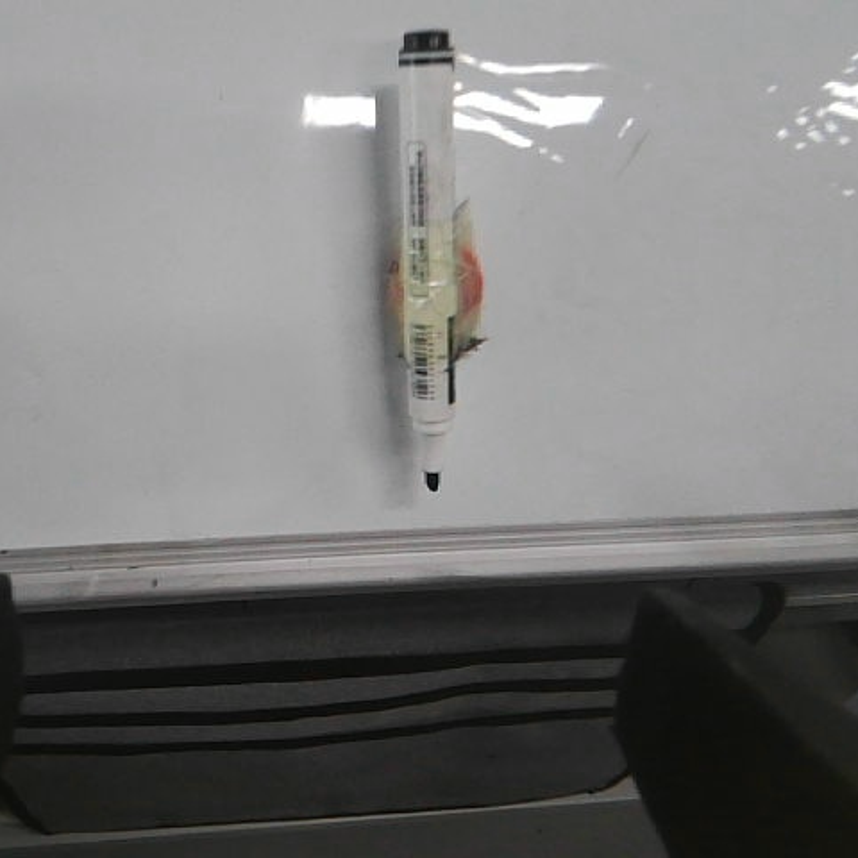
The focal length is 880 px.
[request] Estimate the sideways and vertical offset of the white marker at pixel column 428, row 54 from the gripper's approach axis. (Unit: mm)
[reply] 29mm right and 74mm up
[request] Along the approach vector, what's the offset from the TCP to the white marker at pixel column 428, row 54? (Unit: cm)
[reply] Around 15.5cm
